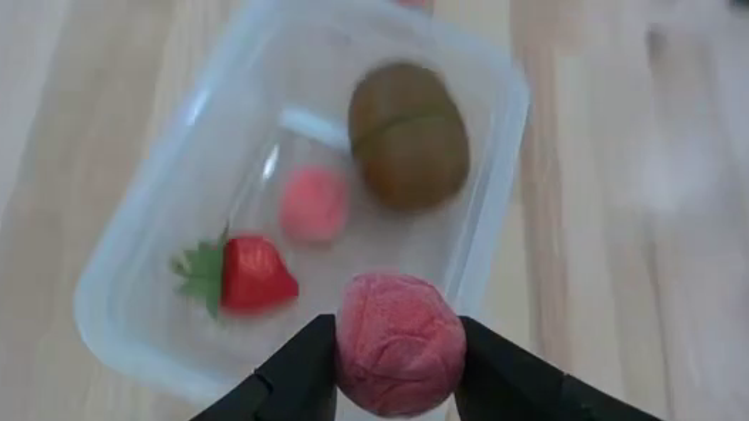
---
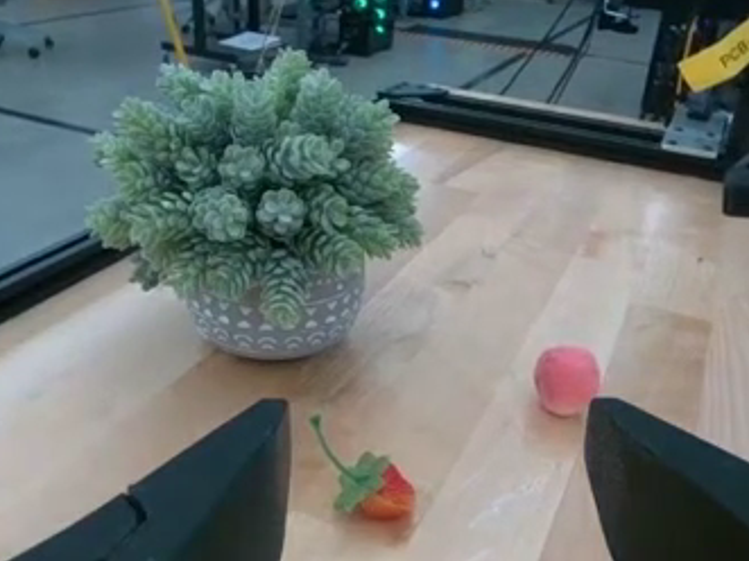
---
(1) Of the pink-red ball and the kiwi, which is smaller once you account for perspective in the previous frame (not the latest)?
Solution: pink-red ball
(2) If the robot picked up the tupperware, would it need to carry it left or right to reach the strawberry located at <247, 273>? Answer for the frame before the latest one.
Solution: right
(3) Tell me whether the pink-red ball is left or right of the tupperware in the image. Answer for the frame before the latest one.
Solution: right
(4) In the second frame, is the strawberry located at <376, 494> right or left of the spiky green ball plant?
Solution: right
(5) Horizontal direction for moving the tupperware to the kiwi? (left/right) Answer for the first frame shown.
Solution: right
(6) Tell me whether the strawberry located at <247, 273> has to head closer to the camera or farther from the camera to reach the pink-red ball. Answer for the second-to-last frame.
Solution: closer
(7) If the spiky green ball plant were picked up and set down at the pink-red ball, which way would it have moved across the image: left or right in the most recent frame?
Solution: right
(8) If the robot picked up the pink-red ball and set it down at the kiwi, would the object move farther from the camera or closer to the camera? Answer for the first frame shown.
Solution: farther
